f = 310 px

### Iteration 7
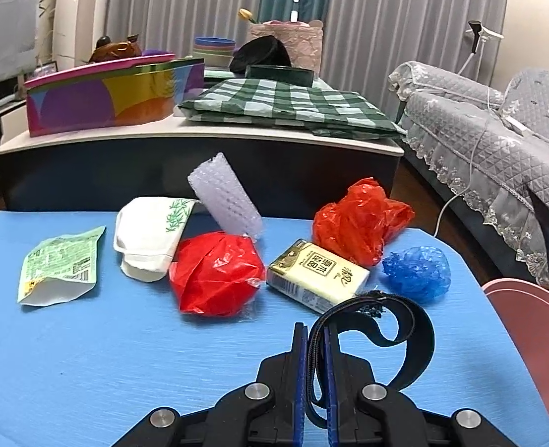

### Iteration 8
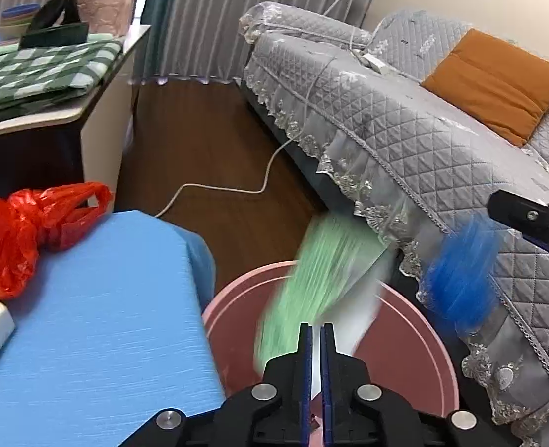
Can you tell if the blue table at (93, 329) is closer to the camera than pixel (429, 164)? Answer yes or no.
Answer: yes
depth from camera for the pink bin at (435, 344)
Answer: 0.267 meters
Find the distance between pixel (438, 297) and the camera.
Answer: 0.174 meters
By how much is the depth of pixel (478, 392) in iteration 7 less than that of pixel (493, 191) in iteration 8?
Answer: 0.212 meters
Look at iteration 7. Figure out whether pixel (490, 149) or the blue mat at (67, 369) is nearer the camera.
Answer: the blue mat at (67, 369)

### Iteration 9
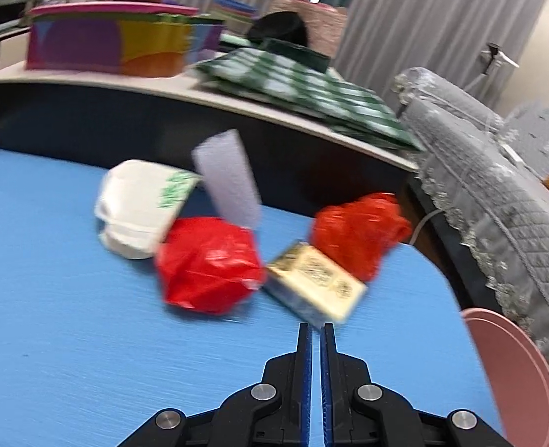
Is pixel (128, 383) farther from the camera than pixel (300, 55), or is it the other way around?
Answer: pixel (300, 55)

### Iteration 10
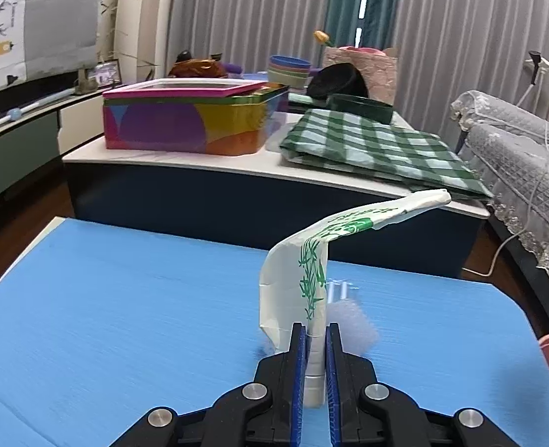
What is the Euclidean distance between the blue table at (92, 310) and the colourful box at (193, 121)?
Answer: 0.244 meters
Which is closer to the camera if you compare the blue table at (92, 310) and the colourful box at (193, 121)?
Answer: the blue table
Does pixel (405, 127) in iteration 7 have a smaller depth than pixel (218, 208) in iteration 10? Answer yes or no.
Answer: no
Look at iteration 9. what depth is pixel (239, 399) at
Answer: 0.071 meters
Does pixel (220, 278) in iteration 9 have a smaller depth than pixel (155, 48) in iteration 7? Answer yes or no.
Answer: yes
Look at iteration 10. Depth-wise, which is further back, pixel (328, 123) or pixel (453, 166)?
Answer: pixel (328, 123)
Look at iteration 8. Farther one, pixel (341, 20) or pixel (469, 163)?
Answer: pixel (341, 20)
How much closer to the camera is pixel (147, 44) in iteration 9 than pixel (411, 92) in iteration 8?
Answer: 0.471 meters
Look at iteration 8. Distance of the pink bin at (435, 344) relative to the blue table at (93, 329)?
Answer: 0.312 meters
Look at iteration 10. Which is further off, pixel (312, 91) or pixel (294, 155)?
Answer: pixel (312, 91)
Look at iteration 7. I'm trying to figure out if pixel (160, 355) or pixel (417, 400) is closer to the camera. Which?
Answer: pixel (417, 400)
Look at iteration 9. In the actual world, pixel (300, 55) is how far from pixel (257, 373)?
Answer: 0.538 meters
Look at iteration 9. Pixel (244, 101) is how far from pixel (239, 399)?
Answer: 0.284 meters
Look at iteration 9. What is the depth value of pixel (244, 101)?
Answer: 0.297 meters
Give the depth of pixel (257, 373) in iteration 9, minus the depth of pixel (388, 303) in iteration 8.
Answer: -0.129 meters
